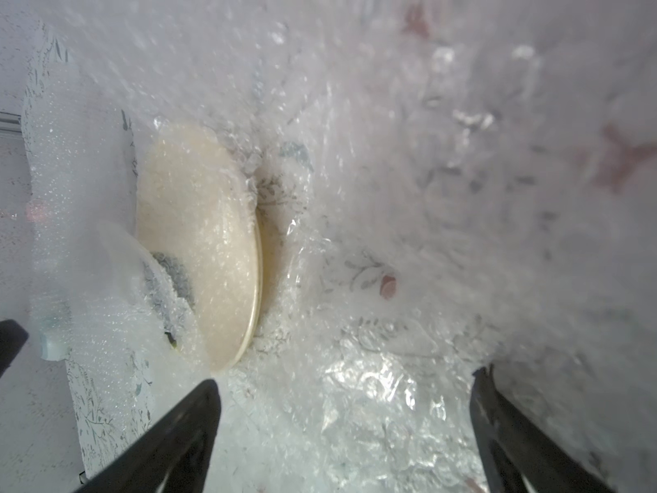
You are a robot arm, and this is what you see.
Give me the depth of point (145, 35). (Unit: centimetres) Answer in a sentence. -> Point (145, 35) appears at a camera distance of 23.1 centimetres.
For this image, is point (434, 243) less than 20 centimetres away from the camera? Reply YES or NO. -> YES
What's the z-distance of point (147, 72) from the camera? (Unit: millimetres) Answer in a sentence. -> Point (147, 72) is at a depth of 237 millimetres.
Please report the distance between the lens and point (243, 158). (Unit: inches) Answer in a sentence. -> Looking through the camera, point (243, 158) is about 6.7 inches away.
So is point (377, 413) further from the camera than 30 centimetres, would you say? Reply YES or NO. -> NO
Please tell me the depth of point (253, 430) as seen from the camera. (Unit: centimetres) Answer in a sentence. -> The depth of point (253, 430) is 19.6 centimetres.
